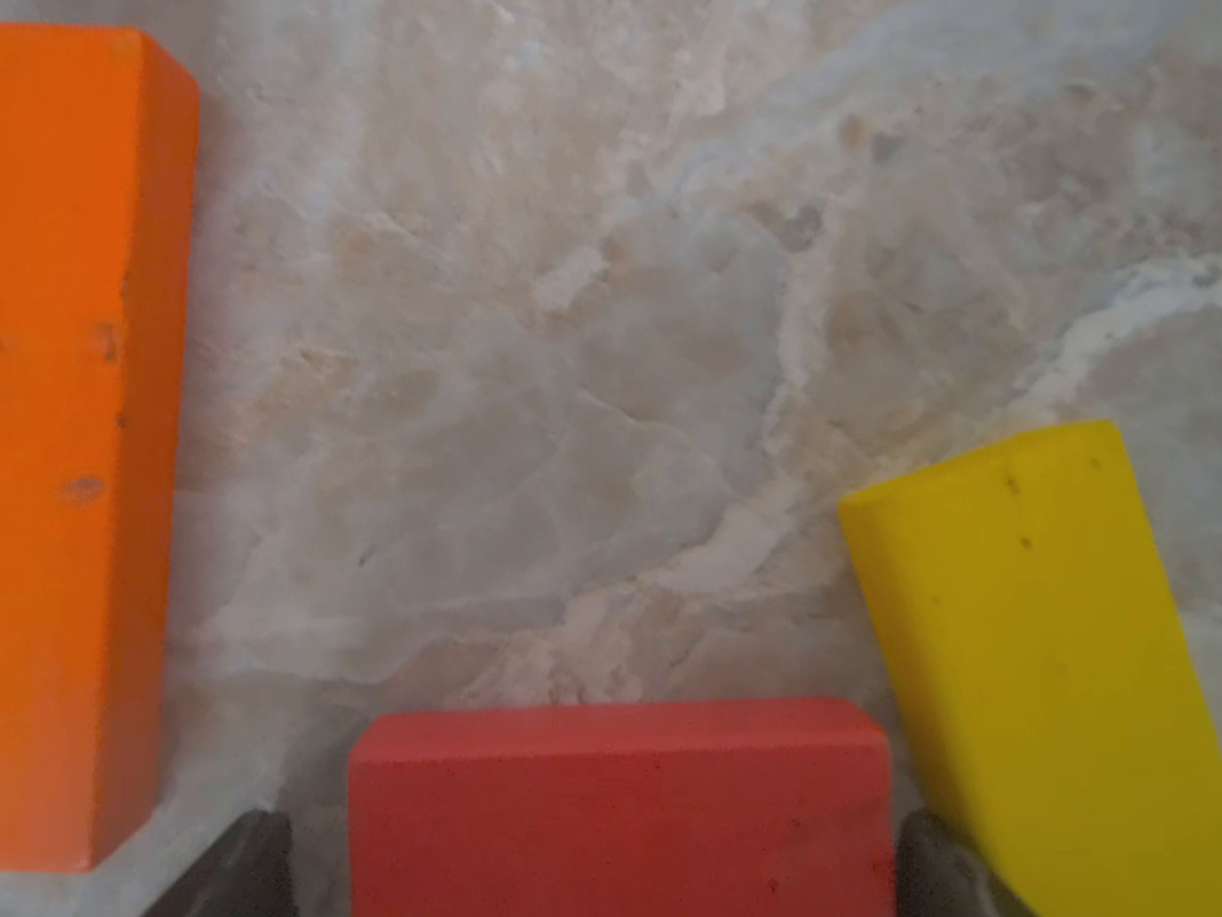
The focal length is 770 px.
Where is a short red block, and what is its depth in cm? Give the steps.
Pixel: (623, 867)
Opposite edges: (351, 878), (893, 854)
Apparent span = √((893 - 351)² + (878 - 854)²) = 543 px
Real span ≈ 6.2 cm
Distance from the camera = focal length · real span / apparent span = 770 · 6.2 / 543 = 8.8 cm
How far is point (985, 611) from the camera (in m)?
0.089
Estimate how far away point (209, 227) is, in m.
0.104
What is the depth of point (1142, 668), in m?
0.089
